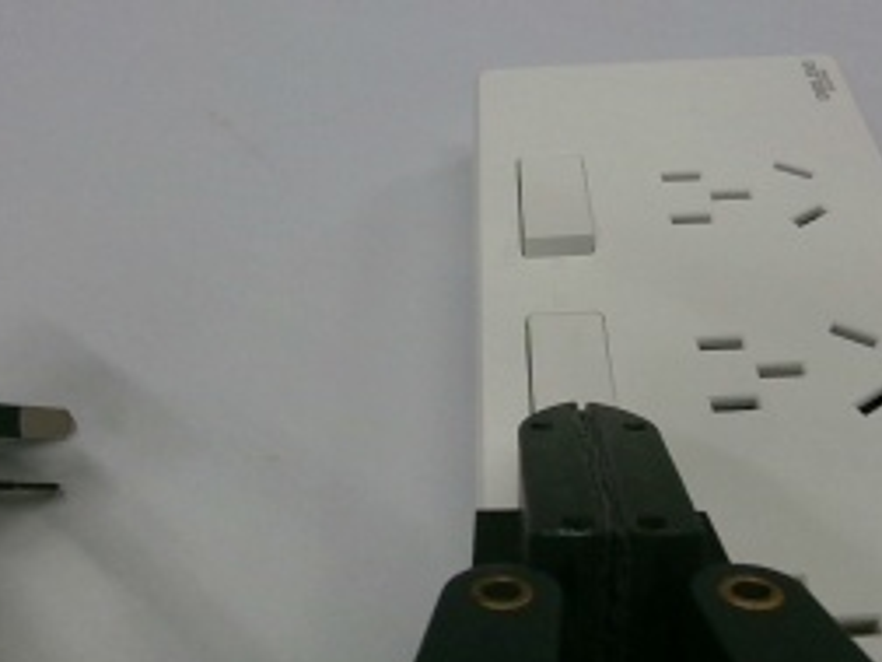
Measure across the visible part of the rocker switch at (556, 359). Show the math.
True span ≈ 1.4 cm
Endpoints: (528, 363), (607, 353)
Span in the image = √((607 − 528)² + (363 − 353)²) = 80 px
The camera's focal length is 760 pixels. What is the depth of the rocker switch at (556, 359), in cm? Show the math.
Distance from the camera = focal length × true span ÷ span in the image = 760 × 1.4 ÷ 80 = 13.3 cm
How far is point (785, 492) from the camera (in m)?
0.12
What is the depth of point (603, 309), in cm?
13.6
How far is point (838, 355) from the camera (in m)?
0.13
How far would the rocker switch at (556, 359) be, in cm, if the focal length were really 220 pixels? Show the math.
Distance from the camera = focal length × true span ÷ span in the image = 220 × 1.4 ÷ 80 = 3.9 cm
